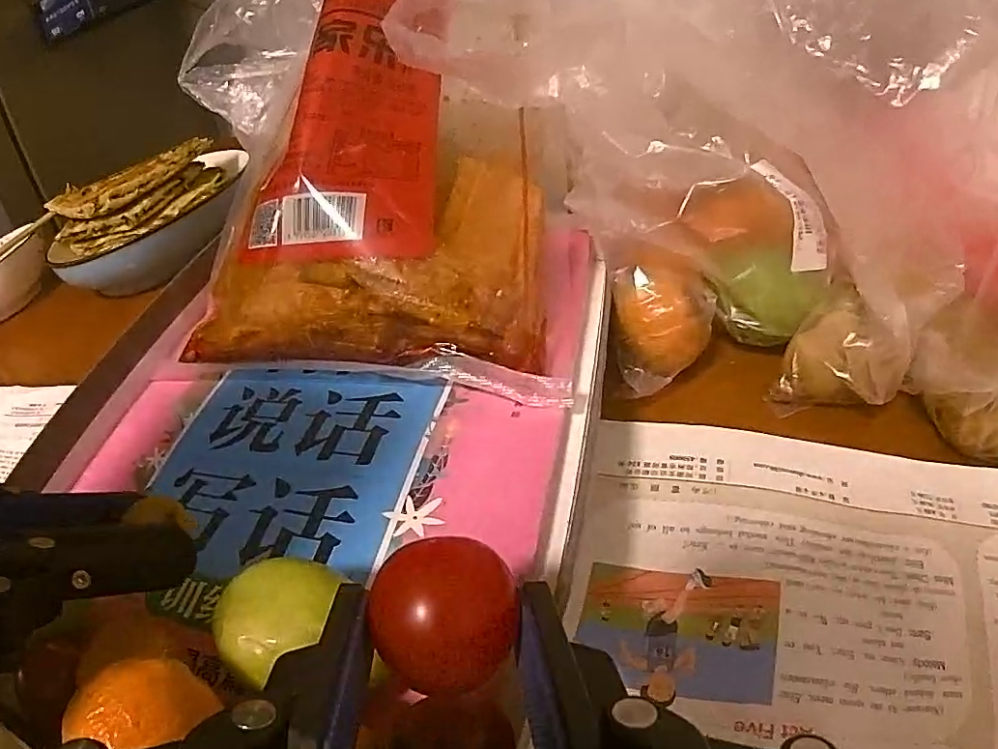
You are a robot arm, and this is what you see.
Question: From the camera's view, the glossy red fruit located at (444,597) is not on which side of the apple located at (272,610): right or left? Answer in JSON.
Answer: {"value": "left"}

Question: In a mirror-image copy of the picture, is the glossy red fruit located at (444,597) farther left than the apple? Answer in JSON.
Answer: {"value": "yes"}

